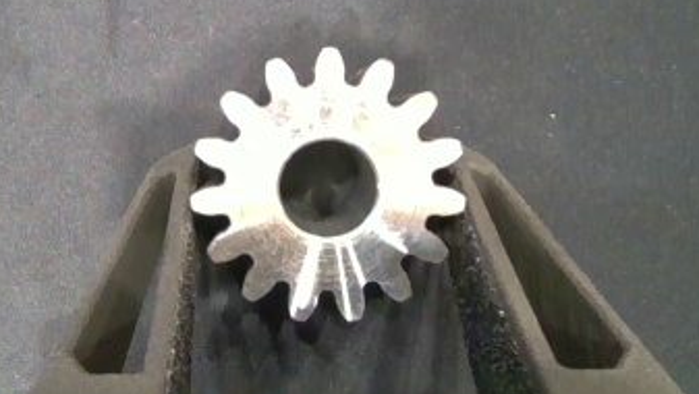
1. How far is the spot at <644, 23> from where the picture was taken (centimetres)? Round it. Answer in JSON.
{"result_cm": 13}
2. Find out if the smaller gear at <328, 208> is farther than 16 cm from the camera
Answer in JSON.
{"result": false}
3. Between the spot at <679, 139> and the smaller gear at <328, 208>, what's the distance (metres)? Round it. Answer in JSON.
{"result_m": 0.07}
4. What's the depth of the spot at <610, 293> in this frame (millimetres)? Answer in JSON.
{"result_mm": 137}
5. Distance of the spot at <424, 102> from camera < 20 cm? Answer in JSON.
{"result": true}
